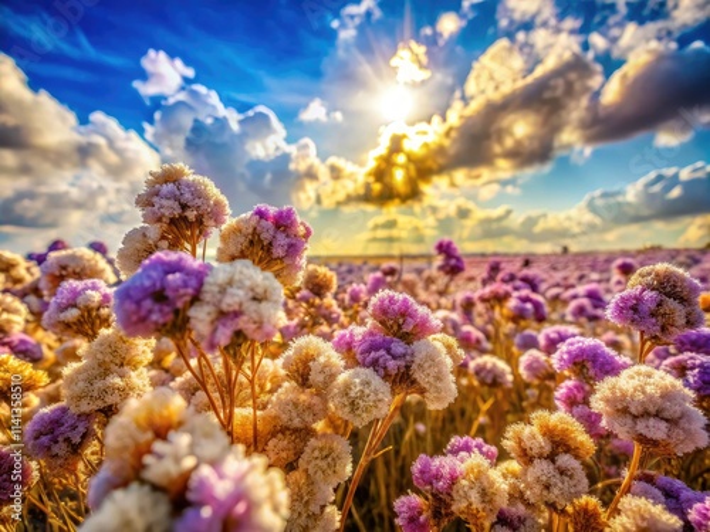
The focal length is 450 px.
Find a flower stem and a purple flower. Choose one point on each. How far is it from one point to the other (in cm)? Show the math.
Flower stem: pixel (628, 478), depth ≈ 29.0 cm
Purple flower: pixel (158, 292), depth ≈ 21.5 cm
Gap in the image plane ≈ 30.0 cm
Depth gap = 29.0 - 21.5 = 7.5 cm
Distance = √(gap in the image plane² + depth gap²) = √(30.0² + 7.5²) = 30.9 cm
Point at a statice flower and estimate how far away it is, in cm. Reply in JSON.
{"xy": [237, 305], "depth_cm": 20.5}
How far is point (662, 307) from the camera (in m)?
0.374
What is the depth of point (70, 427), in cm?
31.9
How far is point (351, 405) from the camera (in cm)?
26.2
